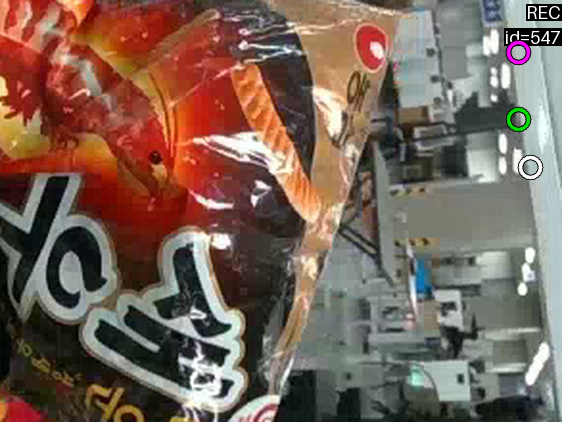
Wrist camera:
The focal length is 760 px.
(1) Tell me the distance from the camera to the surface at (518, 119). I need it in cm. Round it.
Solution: It's 39 centimeters away.
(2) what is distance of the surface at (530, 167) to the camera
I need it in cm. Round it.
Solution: Somewhere near 37 centimeters.
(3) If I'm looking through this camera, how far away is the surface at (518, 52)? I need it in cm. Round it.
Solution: Roughly 39 centimeters.
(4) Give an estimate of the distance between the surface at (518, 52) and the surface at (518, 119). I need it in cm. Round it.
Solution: I'd say 4 centimeters.
